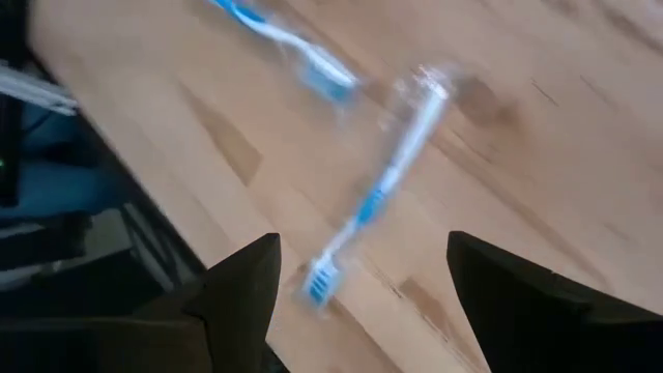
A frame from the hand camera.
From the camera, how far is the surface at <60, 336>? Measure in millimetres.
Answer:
roughly 35 millimetres
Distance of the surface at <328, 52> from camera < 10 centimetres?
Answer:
no
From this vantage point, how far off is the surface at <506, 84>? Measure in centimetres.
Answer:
roughly 15.5 centimetres
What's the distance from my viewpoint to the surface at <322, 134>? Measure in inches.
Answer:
roughly 8.3 inches
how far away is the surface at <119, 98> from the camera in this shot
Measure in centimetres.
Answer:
roughly 32.3 centimetres
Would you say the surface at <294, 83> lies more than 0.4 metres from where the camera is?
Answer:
no
